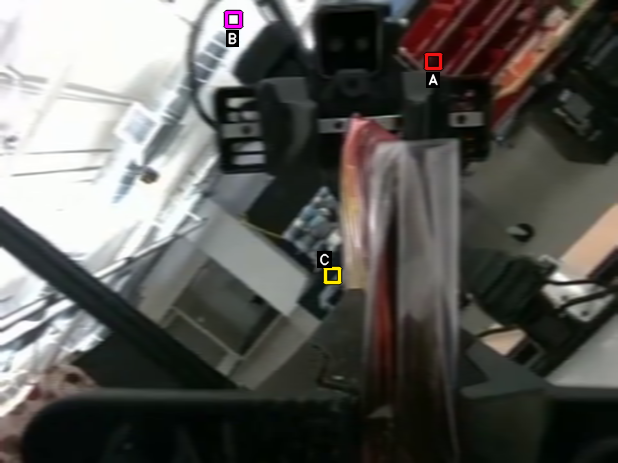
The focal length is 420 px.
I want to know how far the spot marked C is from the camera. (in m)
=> ~2.66 m
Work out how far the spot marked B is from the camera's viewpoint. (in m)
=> ~3.56 m
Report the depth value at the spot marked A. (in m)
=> ~3.58 m
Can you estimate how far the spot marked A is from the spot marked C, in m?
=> ~2.20 m
